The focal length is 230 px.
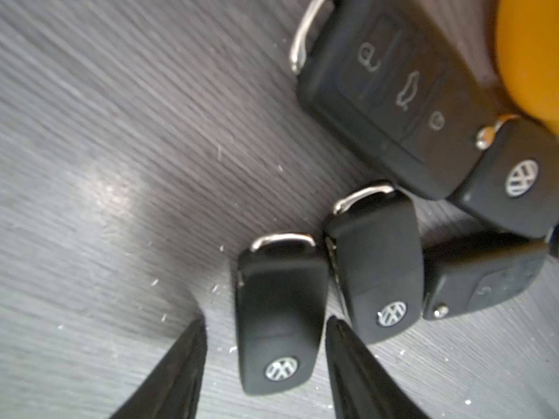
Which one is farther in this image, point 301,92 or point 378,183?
point 378,183

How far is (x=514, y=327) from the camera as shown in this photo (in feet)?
0.56

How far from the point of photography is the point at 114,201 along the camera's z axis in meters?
0.07

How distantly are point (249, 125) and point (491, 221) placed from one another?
0.09 m

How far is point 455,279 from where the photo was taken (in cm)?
9.6

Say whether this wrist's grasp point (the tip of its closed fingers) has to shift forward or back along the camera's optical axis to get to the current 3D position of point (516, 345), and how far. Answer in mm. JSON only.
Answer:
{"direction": "forward", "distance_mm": 88}

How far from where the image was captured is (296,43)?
0.06 metres

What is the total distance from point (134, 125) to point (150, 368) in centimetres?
9.0

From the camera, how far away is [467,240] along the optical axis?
0.11 metres

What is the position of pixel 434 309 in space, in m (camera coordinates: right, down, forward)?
(0.064, 0.039, 0.103)

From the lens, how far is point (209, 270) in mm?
84

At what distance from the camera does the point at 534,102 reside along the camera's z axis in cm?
8.6

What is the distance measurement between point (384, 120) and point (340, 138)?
0.039 ft

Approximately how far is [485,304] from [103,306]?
15.6cm

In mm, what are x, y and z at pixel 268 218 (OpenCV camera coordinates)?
(-4, 3, 82)

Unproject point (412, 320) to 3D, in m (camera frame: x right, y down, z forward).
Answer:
(0.053, 0.042, 0.099)

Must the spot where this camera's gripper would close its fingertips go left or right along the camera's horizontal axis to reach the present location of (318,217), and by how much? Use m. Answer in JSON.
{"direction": "right", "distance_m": 0.021}

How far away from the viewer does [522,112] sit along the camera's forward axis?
93 mm

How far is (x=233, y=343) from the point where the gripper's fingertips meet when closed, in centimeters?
1.6

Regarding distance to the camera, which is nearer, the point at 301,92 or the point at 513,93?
the point at 301,92

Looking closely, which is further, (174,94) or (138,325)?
(138,325)

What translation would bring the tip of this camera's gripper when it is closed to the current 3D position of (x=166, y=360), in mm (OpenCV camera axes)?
(-28, -4, -25)

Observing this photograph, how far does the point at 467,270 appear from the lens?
0.10m

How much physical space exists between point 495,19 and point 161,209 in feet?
0.39
